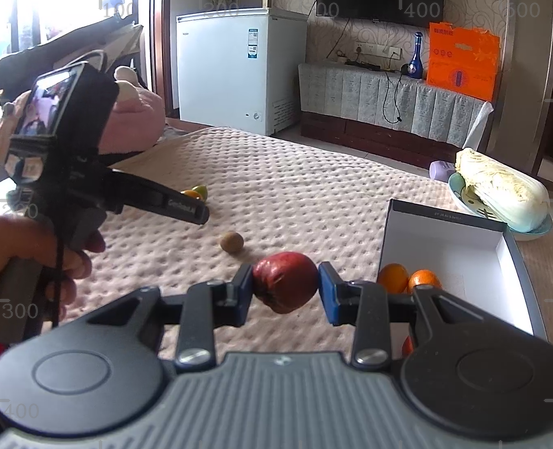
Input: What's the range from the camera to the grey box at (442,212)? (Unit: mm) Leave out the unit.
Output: 348
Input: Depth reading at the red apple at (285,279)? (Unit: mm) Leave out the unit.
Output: 128
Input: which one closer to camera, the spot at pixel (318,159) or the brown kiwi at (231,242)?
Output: brown kiwi at (231,242)
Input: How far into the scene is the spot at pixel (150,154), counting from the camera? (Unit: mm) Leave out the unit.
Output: 559
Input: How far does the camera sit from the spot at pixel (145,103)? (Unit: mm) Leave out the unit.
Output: 534
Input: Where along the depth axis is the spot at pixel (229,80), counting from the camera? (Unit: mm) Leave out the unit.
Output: 1832
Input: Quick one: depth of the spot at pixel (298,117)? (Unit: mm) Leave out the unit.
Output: 2179
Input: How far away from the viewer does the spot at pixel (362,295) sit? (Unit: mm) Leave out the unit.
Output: 89
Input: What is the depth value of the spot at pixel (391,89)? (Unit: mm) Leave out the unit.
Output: 1524
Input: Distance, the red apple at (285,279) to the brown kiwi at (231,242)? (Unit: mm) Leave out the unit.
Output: 214
